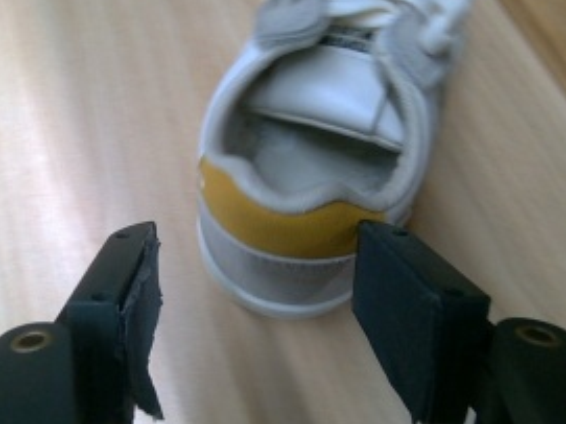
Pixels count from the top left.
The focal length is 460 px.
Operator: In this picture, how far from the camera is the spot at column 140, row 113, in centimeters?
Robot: ~17.6 centimeters
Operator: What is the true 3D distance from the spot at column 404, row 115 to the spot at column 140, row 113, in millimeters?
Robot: ~103 millimeters
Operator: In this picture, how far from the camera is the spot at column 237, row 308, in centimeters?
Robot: ~15.6 centimeters
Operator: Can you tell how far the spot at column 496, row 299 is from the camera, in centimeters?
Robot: ~16.6 centimeters
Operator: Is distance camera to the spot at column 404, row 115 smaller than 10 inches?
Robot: Yep
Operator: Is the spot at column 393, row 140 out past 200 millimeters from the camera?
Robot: Nope
